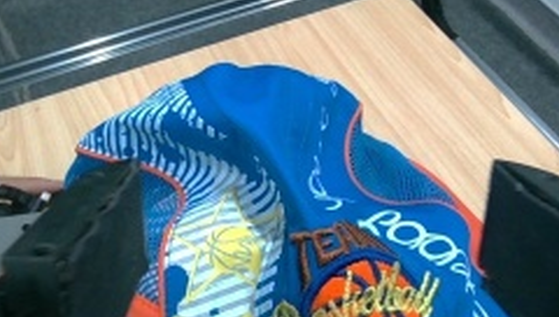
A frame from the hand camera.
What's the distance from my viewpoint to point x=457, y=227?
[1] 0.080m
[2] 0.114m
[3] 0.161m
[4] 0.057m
[3] 0.161m
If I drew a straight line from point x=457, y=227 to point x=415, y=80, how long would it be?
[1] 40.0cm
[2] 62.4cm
[1] 40.0cm
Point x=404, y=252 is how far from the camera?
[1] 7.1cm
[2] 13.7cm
[2] 13.7cm
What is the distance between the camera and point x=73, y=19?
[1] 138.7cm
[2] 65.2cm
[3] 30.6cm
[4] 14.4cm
[1] 138.7cm
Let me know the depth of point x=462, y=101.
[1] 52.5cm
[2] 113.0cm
[1] 52.5cm
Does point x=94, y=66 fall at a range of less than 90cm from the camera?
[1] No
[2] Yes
[1] No
